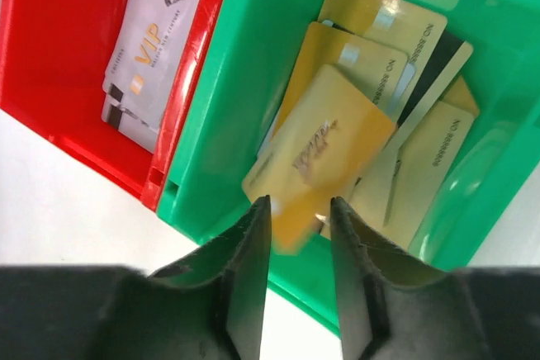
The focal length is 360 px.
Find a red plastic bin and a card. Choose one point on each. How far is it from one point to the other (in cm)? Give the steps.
Red plastic bin: pixel (63, 0), depth ≈ 18.9 cm
Card: pixel (330, 137), depth ≈ 15.4 cm
Offset across the image ≈ 15.9 cm
Depth offset = 18.9 - 15.4 = 3.5 cm
Total distance = √(offset across the image² + depth offset²) = √(15.9² + 3.5²) = 16.3 cm
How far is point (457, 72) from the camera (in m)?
0.160
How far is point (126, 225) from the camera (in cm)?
28.2
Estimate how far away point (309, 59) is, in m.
0.181
